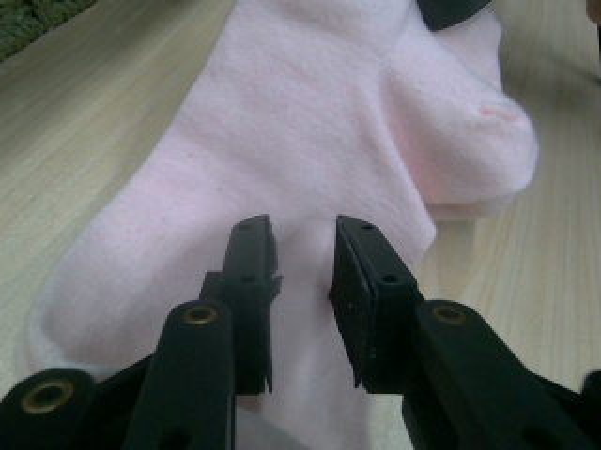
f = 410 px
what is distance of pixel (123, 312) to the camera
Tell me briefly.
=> Relative to the camera, pixel (123, 312) sits at a depth of 8.1 cm.
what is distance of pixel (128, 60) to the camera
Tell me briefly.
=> Relative to the camera, pixel (128, 60) sits at a depth of 13.2 cm.
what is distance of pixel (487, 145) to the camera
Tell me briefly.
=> Relative to the camera, pixel (487, 145) sits at a depth of 12.5 cm.
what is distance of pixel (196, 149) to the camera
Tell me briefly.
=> Relative to the camera, pixel (196, 149) sits at a depth of 10.9 cm.
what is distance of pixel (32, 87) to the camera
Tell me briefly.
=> Relative to the camera, pixel (32, 87) sits at a depth of 11.3 cm.
